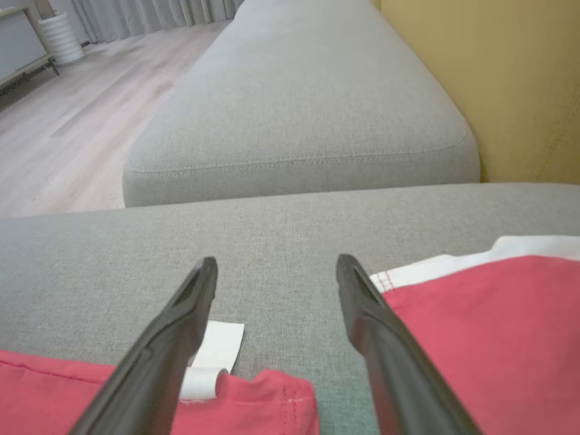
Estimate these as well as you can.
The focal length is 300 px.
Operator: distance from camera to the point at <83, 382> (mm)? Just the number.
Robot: 154
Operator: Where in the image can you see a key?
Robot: not found
